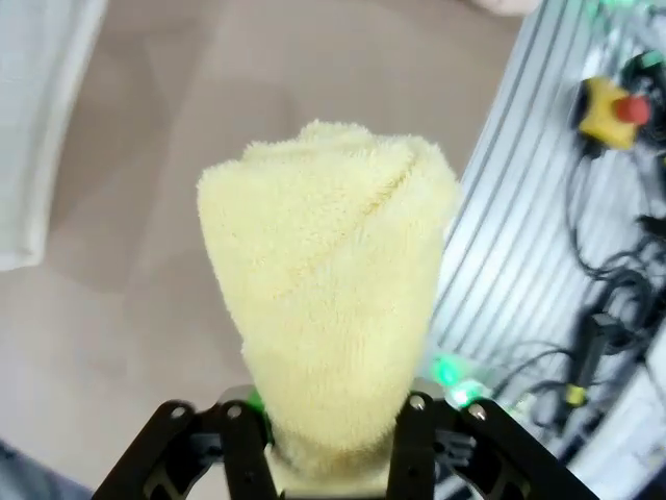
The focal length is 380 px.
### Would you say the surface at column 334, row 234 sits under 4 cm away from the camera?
no

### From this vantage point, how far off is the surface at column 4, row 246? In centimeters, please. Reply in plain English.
The surface at column 4, row 246 lies at roughly 20.7 cm from the camera.

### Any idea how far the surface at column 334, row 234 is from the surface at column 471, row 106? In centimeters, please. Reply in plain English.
Between the surface at column 334, row 234 and the surface at column 471, row 106, the distance is 23.9 cm.

